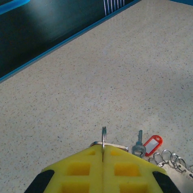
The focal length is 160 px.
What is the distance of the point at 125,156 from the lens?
7.5 centimetres

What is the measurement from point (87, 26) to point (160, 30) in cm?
27.2

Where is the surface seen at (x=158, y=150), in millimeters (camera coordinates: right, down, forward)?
(113, 98, 280)

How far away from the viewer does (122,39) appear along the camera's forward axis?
0.51 m

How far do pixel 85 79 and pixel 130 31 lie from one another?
0.25m

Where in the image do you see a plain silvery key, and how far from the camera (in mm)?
(138, 147), 287 mm

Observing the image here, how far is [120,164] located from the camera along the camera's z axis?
0.07m

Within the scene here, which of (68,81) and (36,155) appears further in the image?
(68,81)

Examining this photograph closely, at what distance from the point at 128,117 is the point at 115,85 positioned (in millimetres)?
96

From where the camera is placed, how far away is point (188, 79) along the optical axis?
37.0cm

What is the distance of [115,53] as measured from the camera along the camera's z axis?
1.534 ft

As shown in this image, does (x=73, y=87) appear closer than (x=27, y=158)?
No

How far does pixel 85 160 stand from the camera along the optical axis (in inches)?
2.85

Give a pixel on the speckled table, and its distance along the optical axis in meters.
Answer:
(92, 72), 0.430 meters

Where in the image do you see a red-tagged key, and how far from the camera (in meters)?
(153, 142), 0.289 meters

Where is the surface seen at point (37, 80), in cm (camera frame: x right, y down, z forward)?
(-16.5, -4.5, 44.3)

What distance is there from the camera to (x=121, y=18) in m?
0.60

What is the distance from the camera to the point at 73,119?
1.140 ft

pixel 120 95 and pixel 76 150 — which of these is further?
pixel 120 95

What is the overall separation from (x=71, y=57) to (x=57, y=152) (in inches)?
11.52
